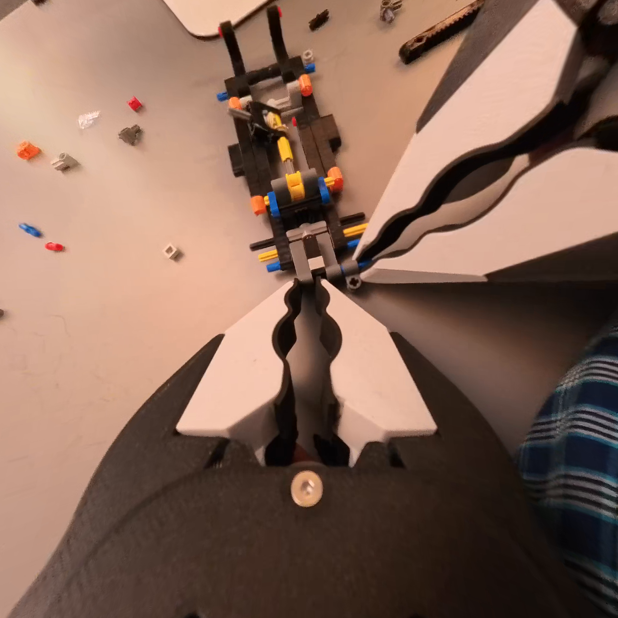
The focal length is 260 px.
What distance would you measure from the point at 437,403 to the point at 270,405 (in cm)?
4.5

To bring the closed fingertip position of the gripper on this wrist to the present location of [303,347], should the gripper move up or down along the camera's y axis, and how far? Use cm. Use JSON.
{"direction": "down", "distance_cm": 3.7}

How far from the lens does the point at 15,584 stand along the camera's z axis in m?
0.147

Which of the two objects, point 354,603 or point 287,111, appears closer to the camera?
point 354,603

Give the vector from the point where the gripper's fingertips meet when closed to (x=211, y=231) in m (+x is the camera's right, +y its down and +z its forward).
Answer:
(-0.066, -0.037, 0.024)

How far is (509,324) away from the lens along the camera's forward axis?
0.132m

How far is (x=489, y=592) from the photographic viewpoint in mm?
38

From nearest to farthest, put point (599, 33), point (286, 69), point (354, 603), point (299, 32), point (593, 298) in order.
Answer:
point (354, 603) < point (599, 33) < point (593, 298) < point (286, 69) < point (299, 32)

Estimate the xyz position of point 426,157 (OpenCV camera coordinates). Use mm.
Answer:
(43, -55, 95)

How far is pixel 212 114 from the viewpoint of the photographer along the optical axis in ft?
0.645

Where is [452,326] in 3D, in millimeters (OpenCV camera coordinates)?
(75, 9, 136)

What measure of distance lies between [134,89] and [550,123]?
11.38 inches

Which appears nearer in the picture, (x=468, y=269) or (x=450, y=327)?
(x=468, y=269)

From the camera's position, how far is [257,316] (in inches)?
4.06

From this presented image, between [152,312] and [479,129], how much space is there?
18.9 cm

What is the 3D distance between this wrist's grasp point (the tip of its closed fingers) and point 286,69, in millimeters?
152

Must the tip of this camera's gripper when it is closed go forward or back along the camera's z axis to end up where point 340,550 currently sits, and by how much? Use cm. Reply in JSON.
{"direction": "back", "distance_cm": 11.0}

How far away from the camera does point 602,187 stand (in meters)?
0.065

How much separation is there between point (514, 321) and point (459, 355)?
33 mm

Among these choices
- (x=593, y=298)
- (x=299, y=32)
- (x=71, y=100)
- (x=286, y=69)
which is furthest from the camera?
(x=71, y=100)

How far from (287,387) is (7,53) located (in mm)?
448

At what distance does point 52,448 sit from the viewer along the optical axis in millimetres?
161

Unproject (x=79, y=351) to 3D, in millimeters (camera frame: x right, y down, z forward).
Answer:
(-153, 29, 173)

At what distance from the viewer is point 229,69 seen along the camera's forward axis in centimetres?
20.3

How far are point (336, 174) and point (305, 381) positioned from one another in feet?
0.393

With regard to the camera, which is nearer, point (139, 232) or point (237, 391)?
point (237, 391)

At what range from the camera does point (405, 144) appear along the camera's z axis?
16.3 cm
